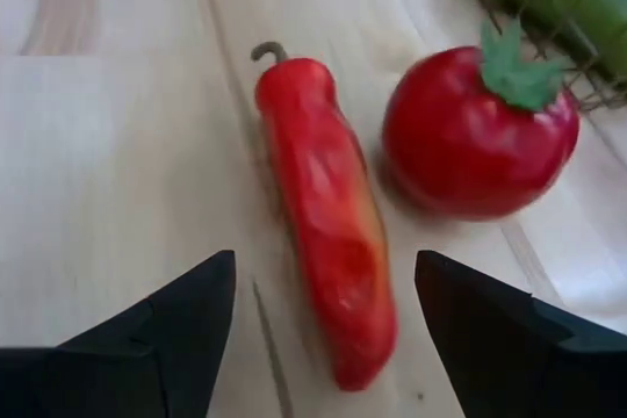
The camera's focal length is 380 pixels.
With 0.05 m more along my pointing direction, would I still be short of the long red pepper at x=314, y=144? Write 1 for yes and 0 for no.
0
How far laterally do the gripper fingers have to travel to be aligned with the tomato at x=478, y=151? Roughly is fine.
Right: 0.05 m
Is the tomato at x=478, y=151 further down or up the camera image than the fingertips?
Up
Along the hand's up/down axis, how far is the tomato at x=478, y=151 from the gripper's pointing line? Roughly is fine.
Up: 0.03 m
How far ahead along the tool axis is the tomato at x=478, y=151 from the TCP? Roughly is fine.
0.03 m
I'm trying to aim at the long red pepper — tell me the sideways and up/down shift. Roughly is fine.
Left: 0.01 m; up: 0.03 m
